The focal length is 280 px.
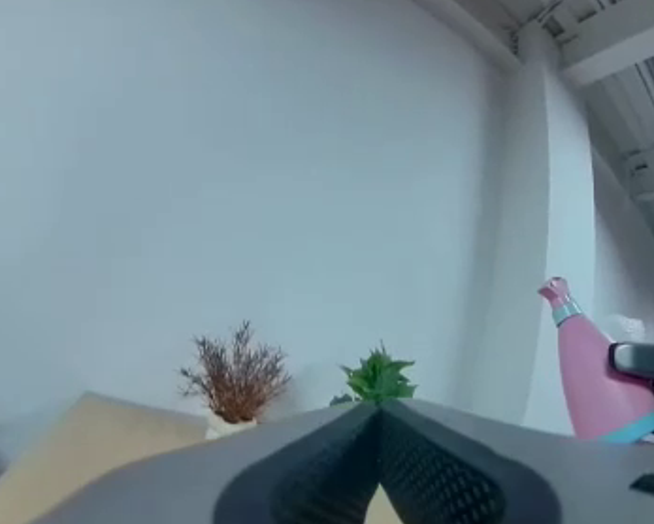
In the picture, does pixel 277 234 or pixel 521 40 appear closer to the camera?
pixel 277 234

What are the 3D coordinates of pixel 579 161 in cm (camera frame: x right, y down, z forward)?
(224.0, -94.0, 185.3)

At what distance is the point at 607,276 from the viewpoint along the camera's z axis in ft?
8.268

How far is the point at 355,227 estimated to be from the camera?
62.54 inches

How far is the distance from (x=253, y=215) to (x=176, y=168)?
17.10 inches

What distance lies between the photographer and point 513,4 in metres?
1.925

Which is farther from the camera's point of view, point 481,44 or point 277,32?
point 481,44

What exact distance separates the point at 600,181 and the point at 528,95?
2.063m

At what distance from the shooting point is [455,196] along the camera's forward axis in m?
1.862

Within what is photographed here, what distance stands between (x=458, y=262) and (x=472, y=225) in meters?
0.327

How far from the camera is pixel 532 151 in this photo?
180.6 centimetres

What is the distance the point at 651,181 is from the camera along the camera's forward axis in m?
2.796

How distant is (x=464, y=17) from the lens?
1.816 m

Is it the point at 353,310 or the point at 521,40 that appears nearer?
the point at 353,310

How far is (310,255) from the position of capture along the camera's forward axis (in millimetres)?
1499

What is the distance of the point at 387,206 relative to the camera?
65.55 inches

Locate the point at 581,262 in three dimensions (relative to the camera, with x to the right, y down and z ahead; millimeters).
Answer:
(2032, 15, 1726)

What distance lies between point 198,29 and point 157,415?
1.921 m

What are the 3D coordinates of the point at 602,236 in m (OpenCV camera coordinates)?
(3.404, -0.321, 2.526)

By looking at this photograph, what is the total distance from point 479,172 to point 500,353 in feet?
4.620

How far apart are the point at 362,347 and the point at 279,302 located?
534 mm
